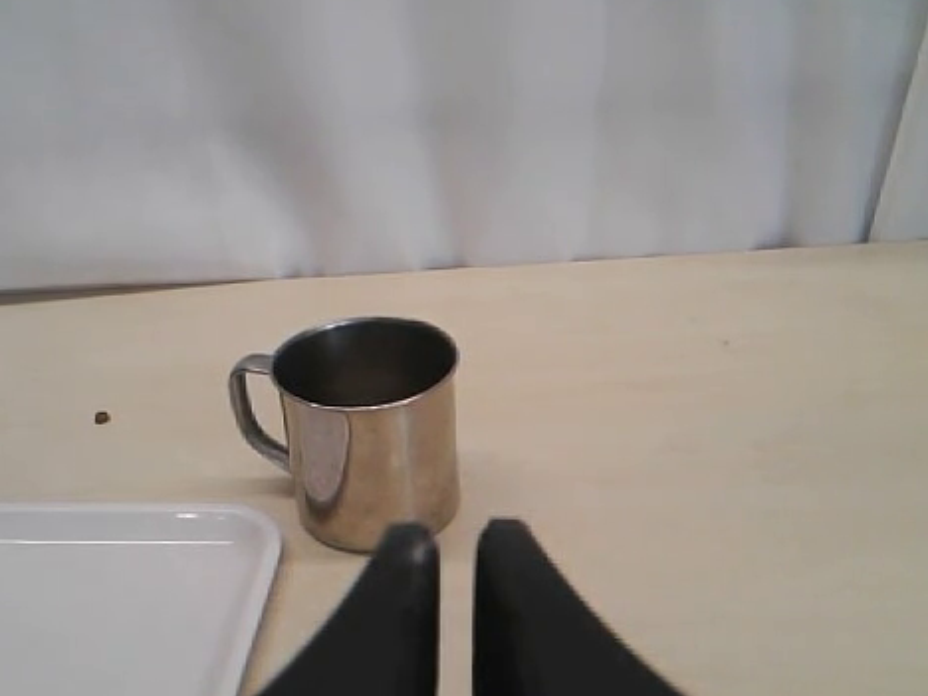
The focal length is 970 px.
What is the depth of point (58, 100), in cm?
62.4
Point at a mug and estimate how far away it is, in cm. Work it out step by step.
Position in the image: (365, 385)
Edges: (343, 320), (343, 548)
Size in pixels = 548 - 320 = 228 px
Actual size ≈ 10.5 cm
Distance = focal length · actual size / size in pixels = 970 · 10.5 / 228 = 44.7 cm
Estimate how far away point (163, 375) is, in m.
0.591
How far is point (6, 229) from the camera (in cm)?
66.6
